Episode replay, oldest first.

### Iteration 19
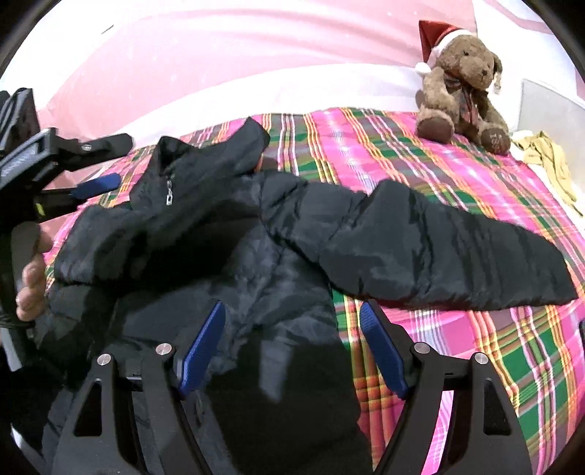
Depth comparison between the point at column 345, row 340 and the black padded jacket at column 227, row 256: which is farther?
black padded jacket at column 227, row 256
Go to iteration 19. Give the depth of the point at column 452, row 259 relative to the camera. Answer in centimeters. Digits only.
16.8

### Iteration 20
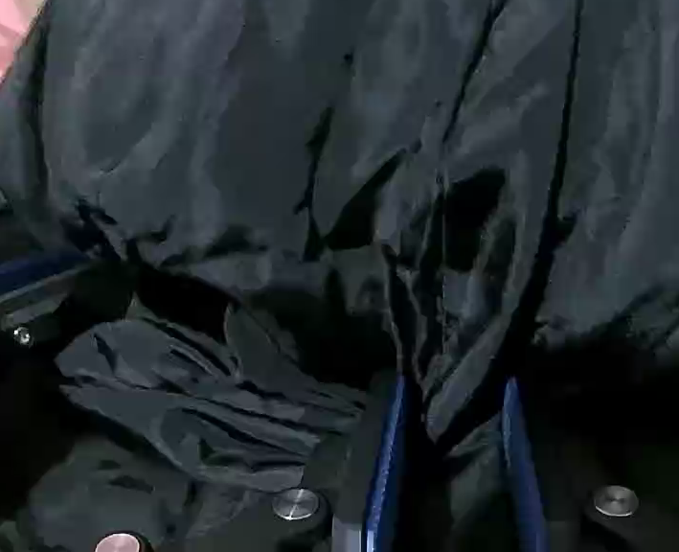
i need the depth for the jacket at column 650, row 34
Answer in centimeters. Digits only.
9.0

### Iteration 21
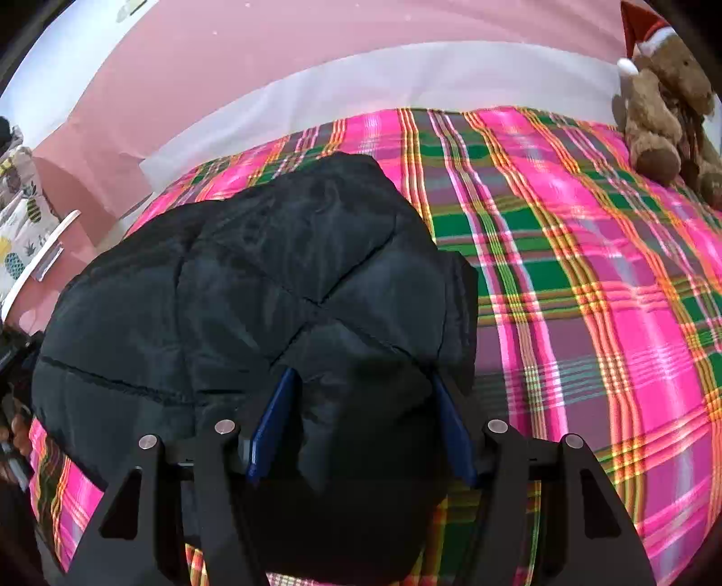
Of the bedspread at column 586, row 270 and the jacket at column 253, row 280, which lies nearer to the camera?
jacket
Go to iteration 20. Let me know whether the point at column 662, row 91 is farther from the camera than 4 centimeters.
Yes.
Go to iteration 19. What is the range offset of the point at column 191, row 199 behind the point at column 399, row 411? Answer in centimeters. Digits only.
18.7
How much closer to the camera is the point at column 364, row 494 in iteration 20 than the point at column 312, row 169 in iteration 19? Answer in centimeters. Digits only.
31.5
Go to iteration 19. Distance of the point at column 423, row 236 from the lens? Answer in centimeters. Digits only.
18.5
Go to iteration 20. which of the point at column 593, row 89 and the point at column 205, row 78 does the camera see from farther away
point at column 205, row 78
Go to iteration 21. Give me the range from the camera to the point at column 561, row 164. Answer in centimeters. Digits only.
29.5
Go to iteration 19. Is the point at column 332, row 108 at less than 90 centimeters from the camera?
Yes.
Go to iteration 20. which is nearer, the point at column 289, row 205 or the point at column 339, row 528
point at column 339, row 528
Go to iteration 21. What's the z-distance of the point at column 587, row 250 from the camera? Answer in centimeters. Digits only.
18.9
